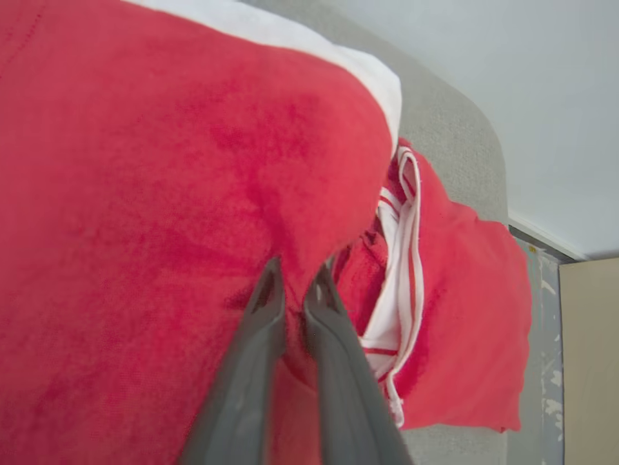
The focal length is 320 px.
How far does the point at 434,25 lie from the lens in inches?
16.45

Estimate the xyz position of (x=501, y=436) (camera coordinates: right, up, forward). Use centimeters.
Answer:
(16.0, -16.9, 24.6)

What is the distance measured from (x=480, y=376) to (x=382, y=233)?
0.426 feet

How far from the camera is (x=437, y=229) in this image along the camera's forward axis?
0.224m

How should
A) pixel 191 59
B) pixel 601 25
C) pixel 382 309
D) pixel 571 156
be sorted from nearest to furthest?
pixel 191 59 → pixel 382 309 → pixel 601 25 → pixel 571 156

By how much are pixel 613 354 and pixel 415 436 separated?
98.0cm

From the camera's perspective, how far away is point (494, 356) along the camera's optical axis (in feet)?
0.748

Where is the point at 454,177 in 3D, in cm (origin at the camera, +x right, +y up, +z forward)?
(13.5, 5.1, 29.8)

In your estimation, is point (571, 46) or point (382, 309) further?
point (571, 46)

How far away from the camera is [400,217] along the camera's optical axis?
0.699 feet

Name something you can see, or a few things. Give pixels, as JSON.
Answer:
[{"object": "garment", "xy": [118, 226]}]

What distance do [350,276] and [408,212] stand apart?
6.1 cm

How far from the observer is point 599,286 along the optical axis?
0.878 m

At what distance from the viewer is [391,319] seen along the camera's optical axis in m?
0.189

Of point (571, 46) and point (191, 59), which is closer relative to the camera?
point (191, 59)

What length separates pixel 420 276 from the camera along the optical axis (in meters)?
0.191

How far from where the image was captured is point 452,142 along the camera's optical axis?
1.031 feet

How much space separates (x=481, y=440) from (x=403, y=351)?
140mm
